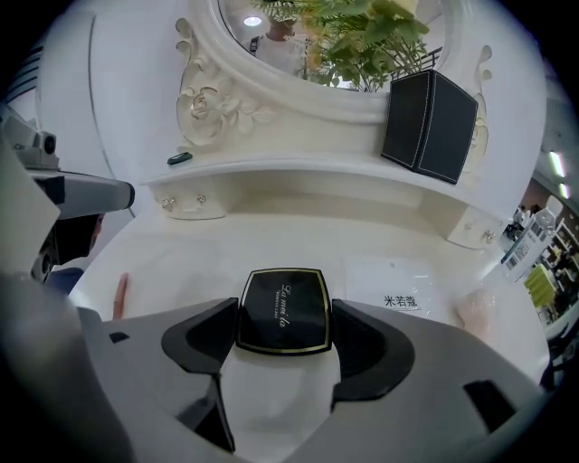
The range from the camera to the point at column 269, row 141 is 22 centimetres.
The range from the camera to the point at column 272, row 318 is 8 centimetres.
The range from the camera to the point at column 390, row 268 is 13 centimetres.
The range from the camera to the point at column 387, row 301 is 10 centimetres.
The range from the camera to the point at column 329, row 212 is 21 centimetres.
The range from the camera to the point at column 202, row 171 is 14 centimetres.
